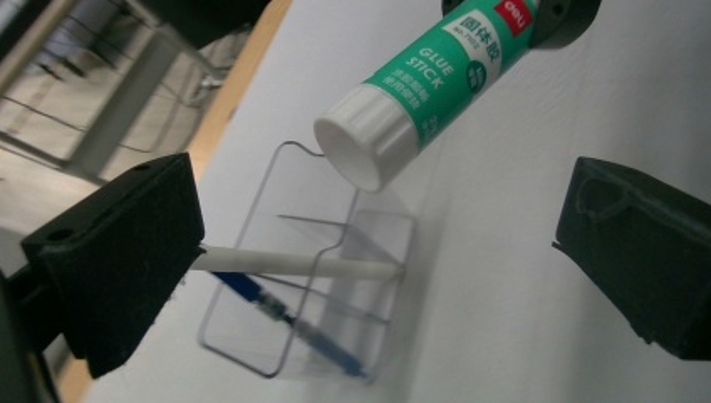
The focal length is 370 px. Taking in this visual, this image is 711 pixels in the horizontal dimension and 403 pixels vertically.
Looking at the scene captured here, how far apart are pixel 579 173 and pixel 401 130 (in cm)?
4.2

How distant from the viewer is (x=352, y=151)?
0.093 meters

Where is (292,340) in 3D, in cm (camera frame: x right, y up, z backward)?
(-3.0, -6.5, -17.0)

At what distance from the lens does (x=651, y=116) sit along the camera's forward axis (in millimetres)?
233

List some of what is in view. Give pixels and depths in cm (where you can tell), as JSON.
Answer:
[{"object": "blue pen", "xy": [270, 304], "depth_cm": 20.9}, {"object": "glue stick", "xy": [394, 118], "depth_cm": 9.0}, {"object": "white pen", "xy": [294, 262], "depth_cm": 21.1}, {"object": "clear plastic holder", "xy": [336, 277]}]

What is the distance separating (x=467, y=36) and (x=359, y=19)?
38.6 centimetres

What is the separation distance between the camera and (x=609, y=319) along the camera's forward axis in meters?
0.198

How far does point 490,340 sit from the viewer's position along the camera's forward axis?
0.221m

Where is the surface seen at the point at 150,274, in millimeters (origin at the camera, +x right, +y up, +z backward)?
(-39, -14, -70)

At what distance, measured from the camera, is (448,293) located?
245 mm

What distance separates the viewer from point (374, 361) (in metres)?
0.249

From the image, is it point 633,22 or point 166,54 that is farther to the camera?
point 166,54

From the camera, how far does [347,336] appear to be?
21.3 centimetres

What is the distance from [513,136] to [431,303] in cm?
13.8

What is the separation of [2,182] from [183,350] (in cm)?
357.4

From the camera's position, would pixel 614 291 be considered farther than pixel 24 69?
No

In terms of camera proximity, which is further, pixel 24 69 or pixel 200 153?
pixel 24 69

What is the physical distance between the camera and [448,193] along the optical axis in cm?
27.8
